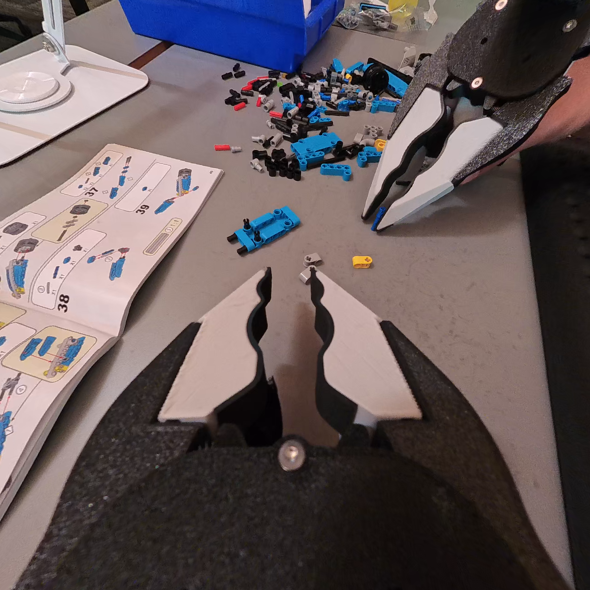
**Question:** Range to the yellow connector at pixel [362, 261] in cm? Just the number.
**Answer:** 20.7

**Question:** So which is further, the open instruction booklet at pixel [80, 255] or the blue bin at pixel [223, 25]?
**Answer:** blue bin

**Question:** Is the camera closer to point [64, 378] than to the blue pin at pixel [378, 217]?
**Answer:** Yep.

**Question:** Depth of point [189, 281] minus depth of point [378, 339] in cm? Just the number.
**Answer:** 11.1

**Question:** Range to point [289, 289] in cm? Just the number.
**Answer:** 20.0

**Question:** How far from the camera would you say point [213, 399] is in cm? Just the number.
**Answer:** 6.6

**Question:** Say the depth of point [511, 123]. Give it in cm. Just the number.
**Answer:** 16.2

